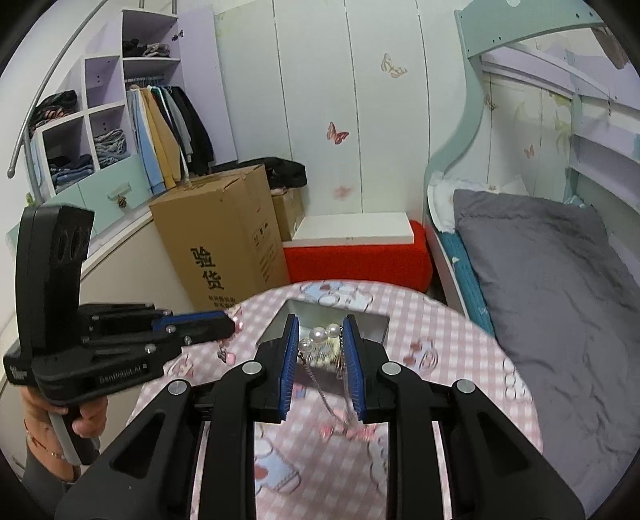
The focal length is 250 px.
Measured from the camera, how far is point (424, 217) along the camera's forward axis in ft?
4.516

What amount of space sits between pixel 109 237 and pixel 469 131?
181.8cm

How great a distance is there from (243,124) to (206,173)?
36.3 centimetres

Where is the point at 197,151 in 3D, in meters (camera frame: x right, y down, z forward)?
(-0.671, -0.605, 1.155)

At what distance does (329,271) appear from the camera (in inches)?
50.90

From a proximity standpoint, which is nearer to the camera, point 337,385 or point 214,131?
point 337,385

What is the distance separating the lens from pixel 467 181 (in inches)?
47.01

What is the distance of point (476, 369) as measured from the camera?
0.261 metres

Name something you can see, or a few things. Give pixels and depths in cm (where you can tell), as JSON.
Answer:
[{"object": "pearl chain", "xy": [320, 334]}, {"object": "pink checked worktop", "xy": [460, 360], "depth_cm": 28.0}]

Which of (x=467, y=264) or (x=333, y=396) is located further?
(x=467, y=264)

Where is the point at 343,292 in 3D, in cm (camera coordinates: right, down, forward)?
(4.3, 5.4, 42.9)

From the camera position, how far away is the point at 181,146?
3.420 feet

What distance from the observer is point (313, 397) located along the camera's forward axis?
275 mm

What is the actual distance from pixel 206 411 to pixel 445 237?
1.183m

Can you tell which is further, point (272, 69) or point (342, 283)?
point (272, 69)

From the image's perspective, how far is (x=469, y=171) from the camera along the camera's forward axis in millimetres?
1172

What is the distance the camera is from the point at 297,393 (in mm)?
282

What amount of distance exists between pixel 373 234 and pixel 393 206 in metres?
0.316
